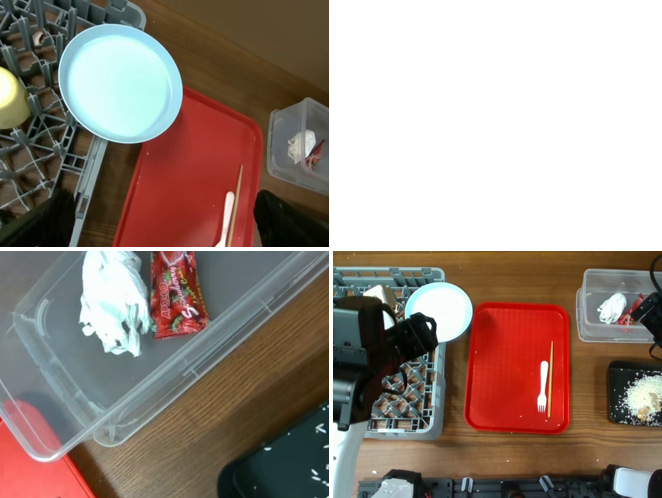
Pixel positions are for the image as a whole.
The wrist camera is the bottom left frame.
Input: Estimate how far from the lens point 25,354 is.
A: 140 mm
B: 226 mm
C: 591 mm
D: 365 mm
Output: D
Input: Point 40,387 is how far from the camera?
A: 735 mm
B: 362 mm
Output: B
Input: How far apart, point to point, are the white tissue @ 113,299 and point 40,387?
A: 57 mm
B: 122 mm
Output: B
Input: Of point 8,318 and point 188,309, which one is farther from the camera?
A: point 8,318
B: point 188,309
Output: A
